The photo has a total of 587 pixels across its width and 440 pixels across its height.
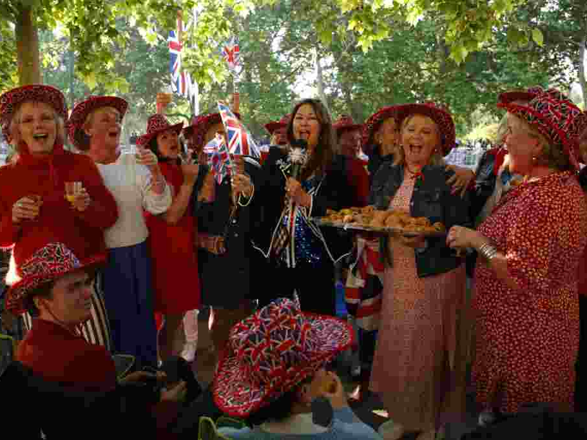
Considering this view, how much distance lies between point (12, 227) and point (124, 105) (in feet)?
3.80

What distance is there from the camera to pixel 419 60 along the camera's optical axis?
18.4 m

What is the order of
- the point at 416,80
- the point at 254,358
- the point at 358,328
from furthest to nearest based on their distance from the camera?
the point at 416,80, the point at 358,328, the point at 254,358

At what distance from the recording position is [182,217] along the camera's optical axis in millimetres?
3756

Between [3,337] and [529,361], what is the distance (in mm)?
2168

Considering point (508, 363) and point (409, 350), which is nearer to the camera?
point (508, 363)

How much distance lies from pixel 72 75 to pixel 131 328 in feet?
64.8

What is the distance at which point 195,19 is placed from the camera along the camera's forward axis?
26.2 ft

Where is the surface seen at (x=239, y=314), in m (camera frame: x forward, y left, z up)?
(3.89, 0.41, -0.71)

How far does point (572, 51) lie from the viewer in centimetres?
1718

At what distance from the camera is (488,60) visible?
18.8 m

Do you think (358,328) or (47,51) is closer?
(358,328)

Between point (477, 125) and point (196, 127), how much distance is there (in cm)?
4269

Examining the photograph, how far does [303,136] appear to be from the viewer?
3421mm

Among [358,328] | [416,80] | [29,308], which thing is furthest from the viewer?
[416,80]

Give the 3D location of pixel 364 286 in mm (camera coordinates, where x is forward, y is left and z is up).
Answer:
(3526, -489, -458)

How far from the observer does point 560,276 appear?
2324 mm

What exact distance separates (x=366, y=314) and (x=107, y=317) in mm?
1712

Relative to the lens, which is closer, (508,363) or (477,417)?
(508,363)

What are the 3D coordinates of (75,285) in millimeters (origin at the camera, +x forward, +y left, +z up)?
(2286, 968, -291)

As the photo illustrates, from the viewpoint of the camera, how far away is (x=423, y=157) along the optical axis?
9.70 ft

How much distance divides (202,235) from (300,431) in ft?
8.31

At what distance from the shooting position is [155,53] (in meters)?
27.9
